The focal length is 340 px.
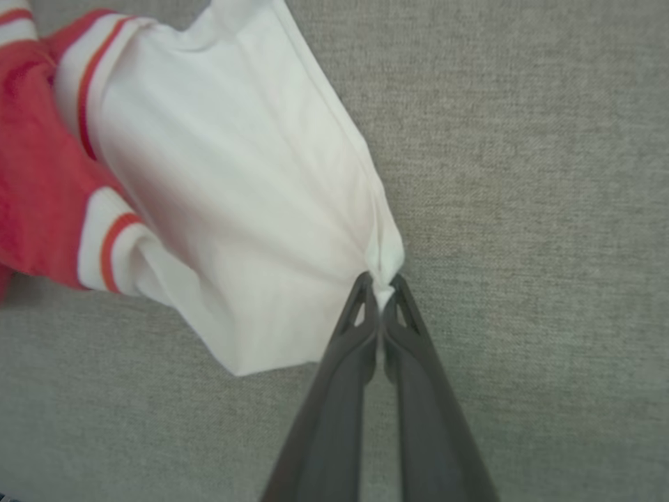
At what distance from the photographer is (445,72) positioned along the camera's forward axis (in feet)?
0.352

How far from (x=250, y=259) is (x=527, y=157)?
9.9 cm

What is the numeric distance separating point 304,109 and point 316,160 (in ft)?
0.059

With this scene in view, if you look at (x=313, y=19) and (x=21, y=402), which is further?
(x=21, y=402)

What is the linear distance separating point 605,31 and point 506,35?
3.0 cm

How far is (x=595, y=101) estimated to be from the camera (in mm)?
96

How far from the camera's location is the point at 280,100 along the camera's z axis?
12.0 centimetres

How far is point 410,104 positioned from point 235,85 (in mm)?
62

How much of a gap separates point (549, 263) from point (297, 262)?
0.270 ft

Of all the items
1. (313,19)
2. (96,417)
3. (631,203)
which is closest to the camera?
(631,203)

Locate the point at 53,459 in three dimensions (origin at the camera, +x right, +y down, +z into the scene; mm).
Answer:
(-131, 97, 165)

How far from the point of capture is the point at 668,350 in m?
0.093

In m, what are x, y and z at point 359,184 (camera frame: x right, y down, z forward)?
(0.009, -0.022, 0.113)

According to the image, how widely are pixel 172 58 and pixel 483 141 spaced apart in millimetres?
116

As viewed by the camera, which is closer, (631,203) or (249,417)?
(631,203)

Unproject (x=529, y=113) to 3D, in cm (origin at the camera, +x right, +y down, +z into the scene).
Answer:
(6.1, -4.3, 10.1)

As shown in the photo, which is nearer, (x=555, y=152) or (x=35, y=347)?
(x=555, y=152)

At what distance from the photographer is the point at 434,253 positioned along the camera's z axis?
110 mm

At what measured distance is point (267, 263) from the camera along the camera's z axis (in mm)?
124

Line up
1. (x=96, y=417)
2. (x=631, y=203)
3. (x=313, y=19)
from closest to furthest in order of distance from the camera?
(x=631, y=203)
(x=313, y=19)
(x=96, y=417)

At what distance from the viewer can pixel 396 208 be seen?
11.2 cm

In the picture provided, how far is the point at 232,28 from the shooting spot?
0.409 ft

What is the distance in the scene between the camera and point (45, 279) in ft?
0.498
